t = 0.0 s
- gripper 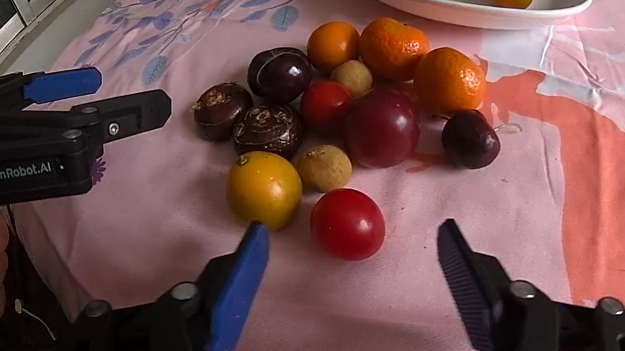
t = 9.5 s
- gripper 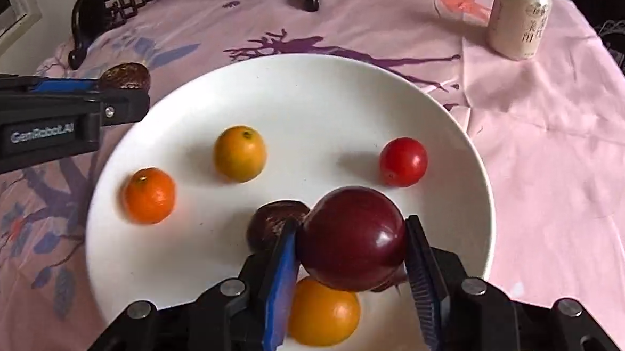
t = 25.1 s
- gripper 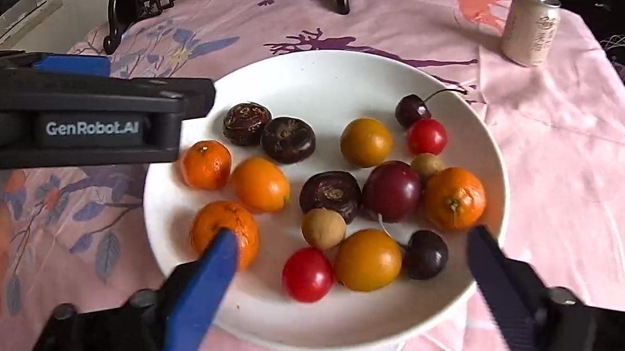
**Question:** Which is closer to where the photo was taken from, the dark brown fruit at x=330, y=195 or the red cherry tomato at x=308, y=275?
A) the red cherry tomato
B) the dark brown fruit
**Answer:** A)

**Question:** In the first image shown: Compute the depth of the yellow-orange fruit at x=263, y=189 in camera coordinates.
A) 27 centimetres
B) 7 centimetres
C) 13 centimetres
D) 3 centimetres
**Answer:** C)

